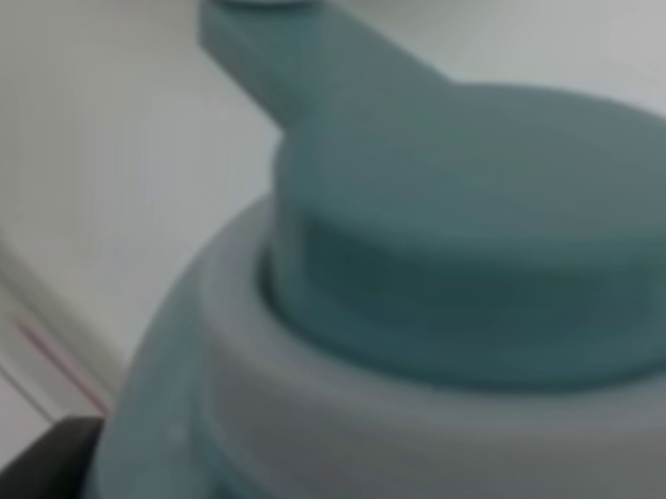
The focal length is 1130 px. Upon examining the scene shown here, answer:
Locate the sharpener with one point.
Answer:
(470, 377)

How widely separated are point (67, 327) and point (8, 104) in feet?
0.156

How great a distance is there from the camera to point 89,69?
23.3 cm

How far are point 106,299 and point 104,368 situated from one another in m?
0.015

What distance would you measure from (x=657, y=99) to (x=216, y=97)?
3.67 inches

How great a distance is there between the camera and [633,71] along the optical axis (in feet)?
0.767

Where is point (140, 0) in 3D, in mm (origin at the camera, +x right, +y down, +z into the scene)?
(-38, -49, 227)

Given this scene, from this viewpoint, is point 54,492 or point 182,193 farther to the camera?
point 182,193

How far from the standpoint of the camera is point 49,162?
9.36 inches

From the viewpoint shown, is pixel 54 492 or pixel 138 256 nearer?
pixel 54 492

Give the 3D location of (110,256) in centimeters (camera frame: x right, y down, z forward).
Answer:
(-4.6, 0.1, 24.2)

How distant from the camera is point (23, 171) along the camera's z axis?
23.8cm

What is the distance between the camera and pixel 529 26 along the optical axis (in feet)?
0.758

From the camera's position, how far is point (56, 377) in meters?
0.246

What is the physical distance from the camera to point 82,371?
24.6cm

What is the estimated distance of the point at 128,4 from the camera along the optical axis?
0.748 feet
